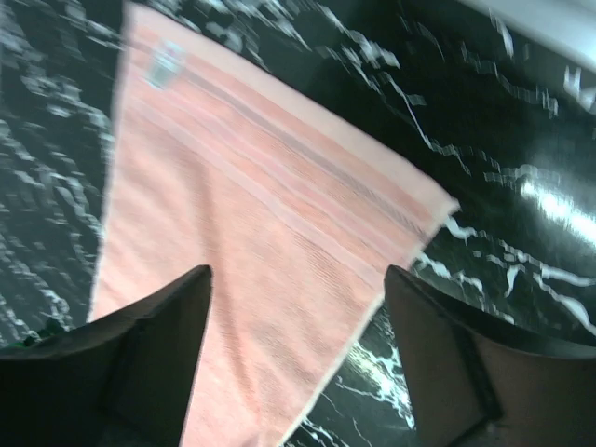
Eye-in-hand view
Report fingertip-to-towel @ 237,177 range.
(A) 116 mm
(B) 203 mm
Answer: B
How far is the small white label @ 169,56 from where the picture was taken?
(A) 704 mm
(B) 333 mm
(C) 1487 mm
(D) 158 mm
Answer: B
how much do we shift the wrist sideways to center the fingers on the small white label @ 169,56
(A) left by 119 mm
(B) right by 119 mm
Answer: A
